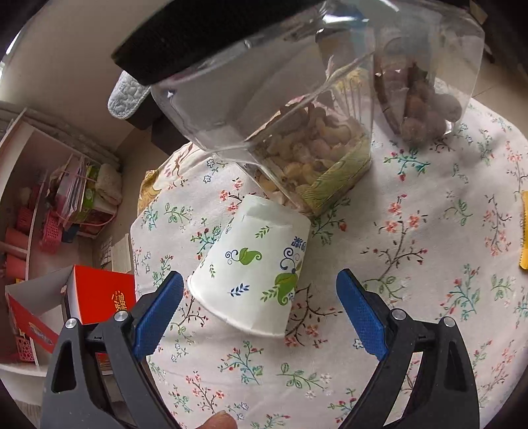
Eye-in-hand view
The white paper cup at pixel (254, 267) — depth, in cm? 11.6
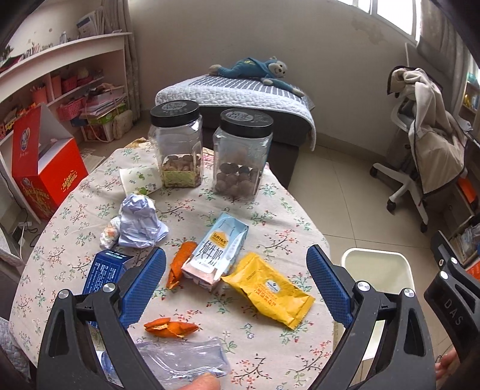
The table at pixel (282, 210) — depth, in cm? 37.8
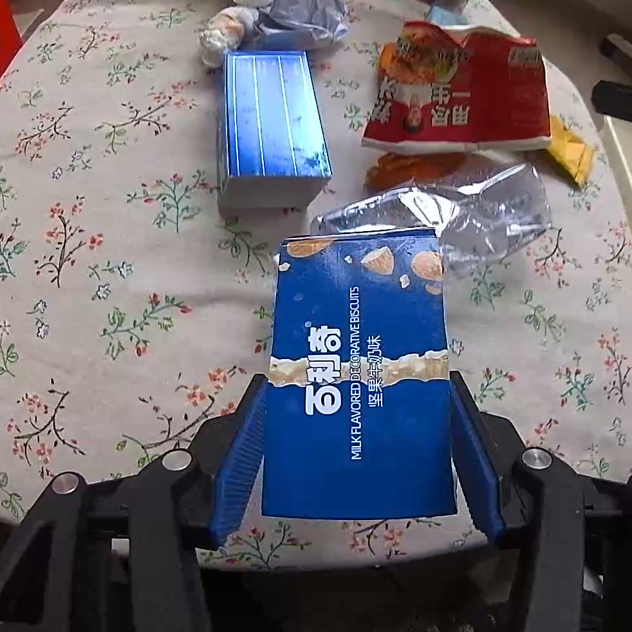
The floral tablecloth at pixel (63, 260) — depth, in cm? 20.7
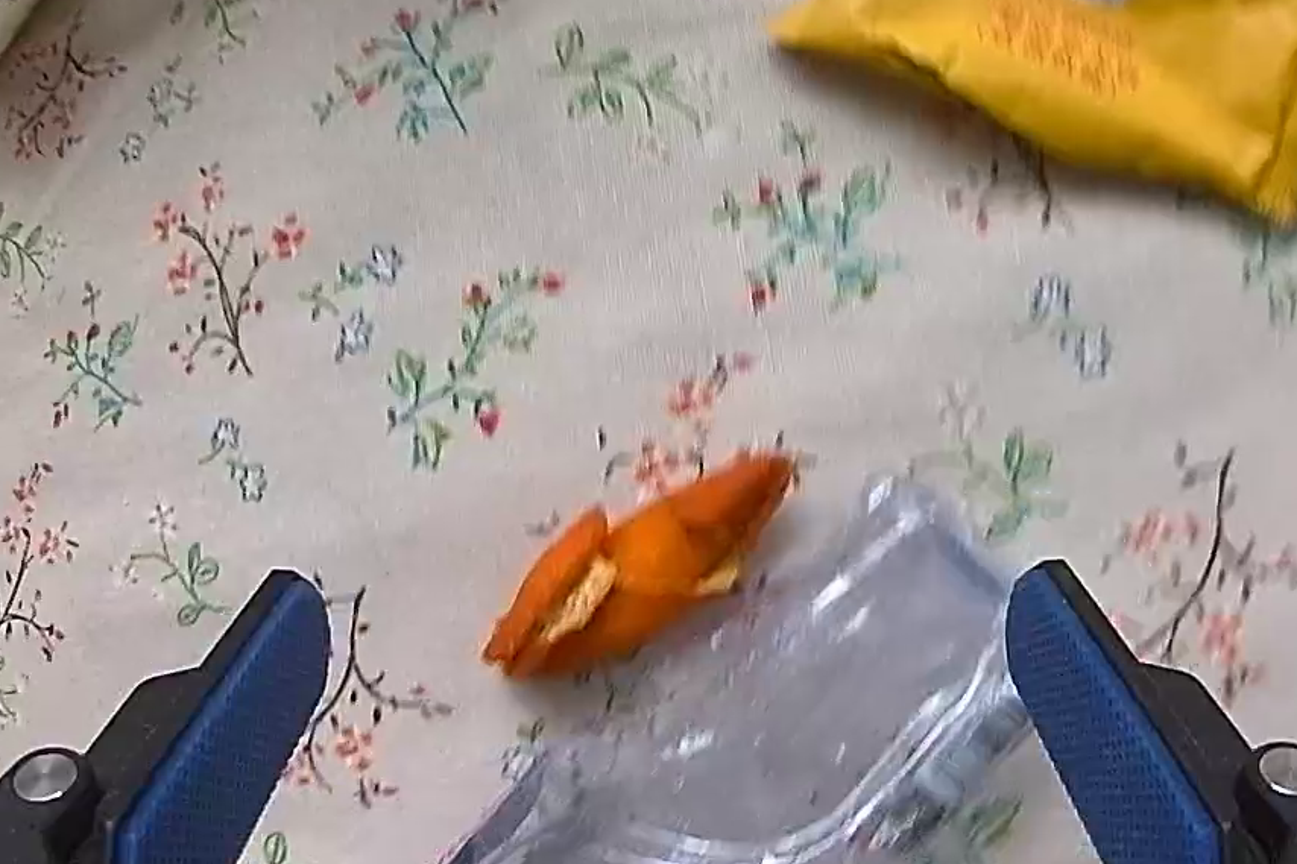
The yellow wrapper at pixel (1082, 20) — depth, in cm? 19.3
